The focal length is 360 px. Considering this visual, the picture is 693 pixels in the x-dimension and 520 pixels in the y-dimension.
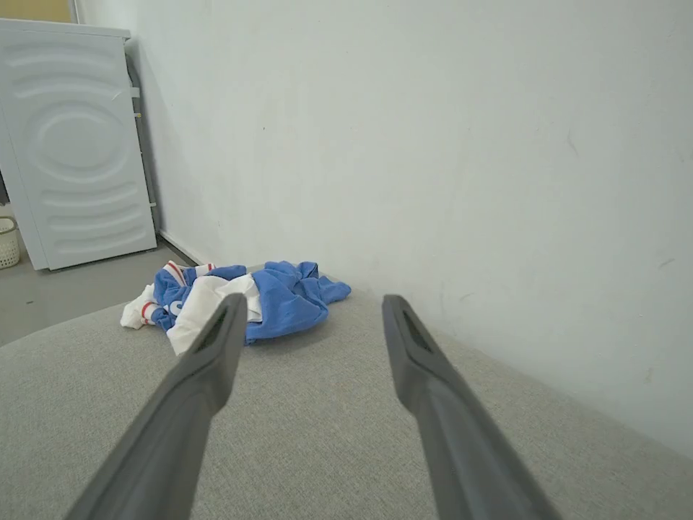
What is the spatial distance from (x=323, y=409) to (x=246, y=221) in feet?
2.672

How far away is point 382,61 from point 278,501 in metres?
0.576

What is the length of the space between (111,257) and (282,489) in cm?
166.7

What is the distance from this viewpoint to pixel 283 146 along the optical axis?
79.9cm

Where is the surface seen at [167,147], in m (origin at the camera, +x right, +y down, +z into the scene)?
(-0.733, -0.457, 1.387)

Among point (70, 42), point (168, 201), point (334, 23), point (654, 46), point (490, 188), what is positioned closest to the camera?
point (654, 46)

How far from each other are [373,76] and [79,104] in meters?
1.231

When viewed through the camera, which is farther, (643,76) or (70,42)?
(70,42)

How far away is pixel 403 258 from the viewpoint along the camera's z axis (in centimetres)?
62.9

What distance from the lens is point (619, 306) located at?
0.414 meters

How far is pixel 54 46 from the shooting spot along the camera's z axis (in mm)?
1093

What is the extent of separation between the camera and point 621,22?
13.69 inches

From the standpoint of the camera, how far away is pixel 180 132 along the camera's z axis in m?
1.240

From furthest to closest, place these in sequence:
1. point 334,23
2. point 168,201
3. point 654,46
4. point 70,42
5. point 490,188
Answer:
point 168,201 → point 70,42 → point 334,23 → point 490,188 → point 654,46

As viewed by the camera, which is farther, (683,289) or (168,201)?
(168,201)

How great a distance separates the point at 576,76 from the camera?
387 millimetres

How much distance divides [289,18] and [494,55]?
0.436 m

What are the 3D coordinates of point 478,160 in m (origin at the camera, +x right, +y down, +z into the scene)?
(0.173, -0.131, 0.488)

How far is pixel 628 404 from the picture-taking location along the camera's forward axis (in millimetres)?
430

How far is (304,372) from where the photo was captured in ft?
1.115

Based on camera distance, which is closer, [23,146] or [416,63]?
[416,63]

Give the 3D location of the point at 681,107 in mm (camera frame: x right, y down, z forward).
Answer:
(304, -139, 334)

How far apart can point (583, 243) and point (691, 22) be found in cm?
22.0
